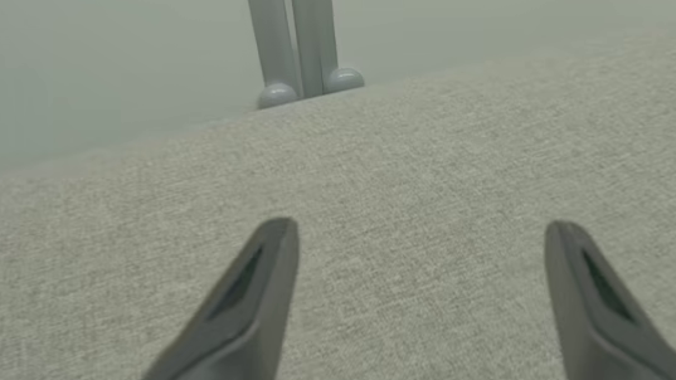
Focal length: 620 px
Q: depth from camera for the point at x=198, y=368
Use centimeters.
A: 7.7 centimeters
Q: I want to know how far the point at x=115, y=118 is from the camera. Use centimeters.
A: 57.1 centimeters
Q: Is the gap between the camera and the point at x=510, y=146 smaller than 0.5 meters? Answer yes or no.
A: yes
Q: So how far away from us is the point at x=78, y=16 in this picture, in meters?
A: 0.518 meters
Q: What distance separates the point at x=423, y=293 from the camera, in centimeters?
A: 17.8 centimeters
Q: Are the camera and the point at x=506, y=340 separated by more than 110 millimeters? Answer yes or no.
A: yes
